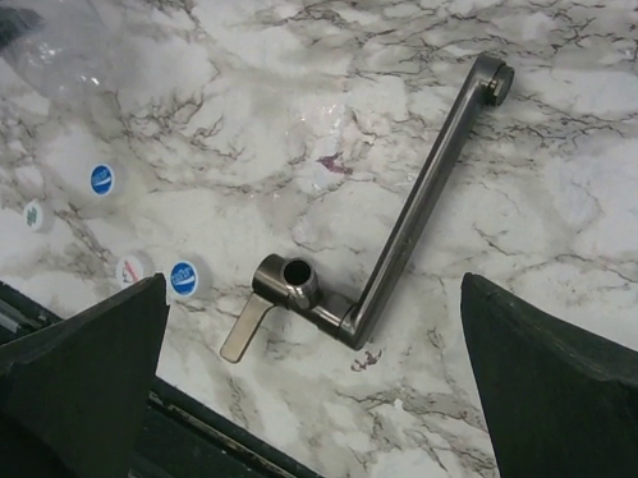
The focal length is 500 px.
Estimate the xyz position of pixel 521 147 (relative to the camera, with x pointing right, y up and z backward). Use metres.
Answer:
(0.119, 0.054, -0.291)

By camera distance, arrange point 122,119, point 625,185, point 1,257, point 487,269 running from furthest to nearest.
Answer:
1. point 1,257
2. point 122,119
3. point 487,269
4. point 625,185

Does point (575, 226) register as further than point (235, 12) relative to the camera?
No

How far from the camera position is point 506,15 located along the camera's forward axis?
29.2cm

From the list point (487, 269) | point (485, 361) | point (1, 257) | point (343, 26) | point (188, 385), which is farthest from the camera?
point (1, 257)

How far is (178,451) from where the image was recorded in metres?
0.411

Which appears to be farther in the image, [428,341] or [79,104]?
[79,104]

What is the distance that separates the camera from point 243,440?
0.384 meters

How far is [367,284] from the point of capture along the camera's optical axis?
0.311 m

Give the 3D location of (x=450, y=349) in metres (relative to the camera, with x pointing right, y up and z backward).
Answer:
(0.082, -0.069, -0.312)

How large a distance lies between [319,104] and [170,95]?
137 millimetres

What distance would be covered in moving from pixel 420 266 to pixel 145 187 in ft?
0.791

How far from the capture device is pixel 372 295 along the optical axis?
30.7 centimetres

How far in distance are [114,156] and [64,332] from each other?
1.210ft

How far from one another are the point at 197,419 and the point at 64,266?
0.193m

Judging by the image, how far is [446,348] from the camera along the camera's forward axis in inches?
12.32

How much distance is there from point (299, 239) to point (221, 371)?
0.123 metres

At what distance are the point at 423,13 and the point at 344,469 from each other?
308 mm

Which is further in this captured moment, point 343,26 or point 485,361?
point 343,26

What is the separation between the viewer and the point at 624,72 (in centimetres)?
26.6

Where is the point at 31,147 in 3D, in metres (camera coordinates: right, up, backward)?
(-0.279, 0.089, -0.486)

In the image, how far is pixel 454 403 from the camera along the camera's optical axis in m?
0.312

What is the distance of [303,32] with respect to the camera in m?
0.353
